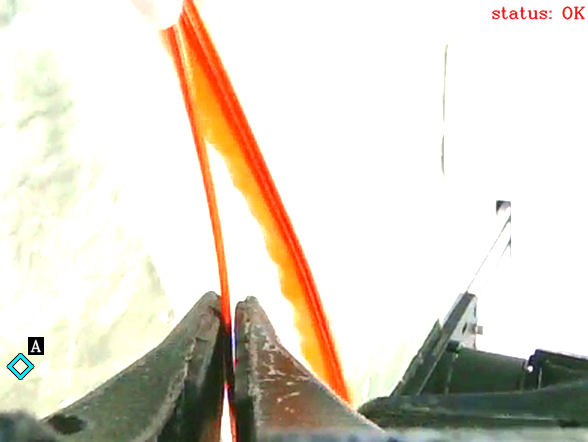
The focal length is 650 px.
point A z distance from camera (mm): 168
